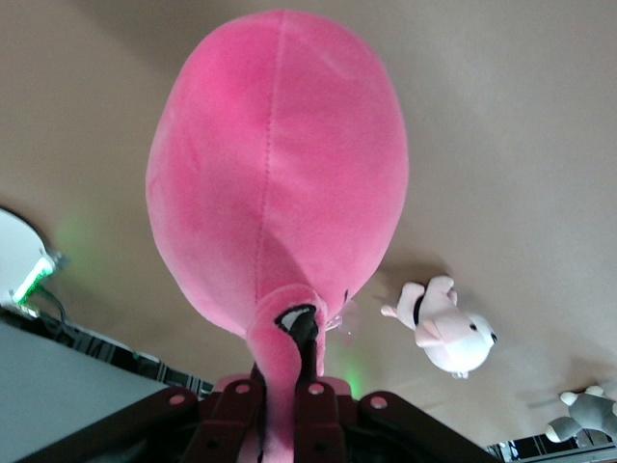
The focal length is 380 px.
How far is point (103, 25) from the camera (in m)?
0.371
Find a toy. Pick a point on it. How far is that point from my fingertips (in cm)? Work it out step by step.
Where the fingertips would meet: at (287, 377), depth ≈ 16.4 cm
Toy: at (280, 174), depth ≈ 17.5 cm
Ahead = object depth - fingertip depth = 17.5 - 16.4 = 1.1 cm
Right of the fingertips ≈ -0.4 cm
Down from the fingertips ≈ -9.1 cm
Straight-line distance = √(ahead² + right² + down²) = √(1.1² + (-0.4)² + (-9.1)²) = 9.2 cm
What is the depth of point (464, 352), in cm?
59.4
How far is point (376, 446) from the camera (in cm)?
10.6
